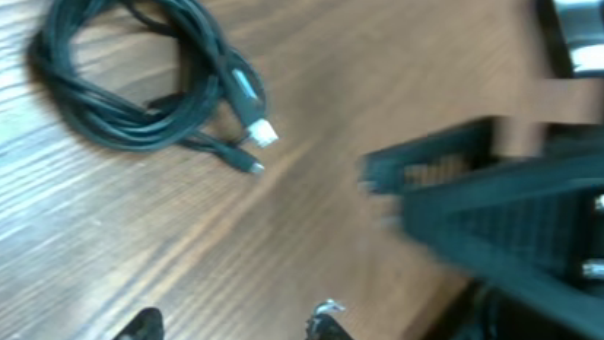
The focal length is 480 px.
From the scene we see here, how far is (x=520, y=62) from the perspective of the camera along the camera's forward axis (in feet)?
1.935

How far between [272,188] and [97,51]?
14.7 centimetres

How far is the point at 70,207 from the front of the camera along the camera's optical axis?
9.62 inches

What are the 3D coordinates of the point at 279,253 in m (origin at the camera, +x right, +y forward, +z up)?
(-0.017, 0.334, -0.058)

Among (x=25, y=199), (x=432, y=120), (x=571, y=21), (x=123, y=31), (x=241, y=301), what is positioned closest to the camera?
(x=571, y=21)

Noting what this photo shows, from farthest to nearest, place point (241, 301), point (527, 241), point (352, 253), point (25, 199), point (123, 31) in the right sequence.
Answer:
point (352, 253), point (241, 301), point (123, 31), point (25, 199), point (527, 241)

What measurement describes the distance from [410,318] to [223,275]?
0.192 metres

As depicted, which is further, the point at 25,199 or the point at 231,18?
the point at 231,18

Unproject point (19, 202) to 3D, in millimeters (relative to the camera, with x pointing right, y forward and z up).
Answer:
(-145, 228, -17)

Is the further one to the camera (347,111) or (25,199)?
(347,111)

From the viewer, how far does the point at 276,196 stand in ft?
1.105

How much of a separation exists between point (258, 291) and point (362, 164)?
14.0 cm

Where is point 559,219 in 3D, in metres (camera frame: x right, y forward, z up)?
(0.083, 0.165, -0.016)

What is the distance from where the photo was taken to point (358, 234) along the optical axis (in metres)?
0.387

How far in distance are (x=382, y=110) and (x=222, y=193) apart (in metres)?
0.178

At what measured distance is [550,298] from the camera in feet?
0.538

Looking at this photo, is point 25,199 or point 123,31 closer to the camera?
point 25,199

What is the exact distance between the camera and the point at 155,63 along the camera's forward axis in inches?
11.22

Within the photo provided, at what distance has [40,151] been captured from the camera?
0.237m

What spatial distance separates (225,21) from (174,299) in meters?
0.187

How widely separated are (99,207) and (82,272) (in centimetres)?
3.6

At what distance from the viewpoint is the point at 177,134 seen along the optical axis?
0.277 m

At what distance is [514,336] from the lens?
40.8 centimetres
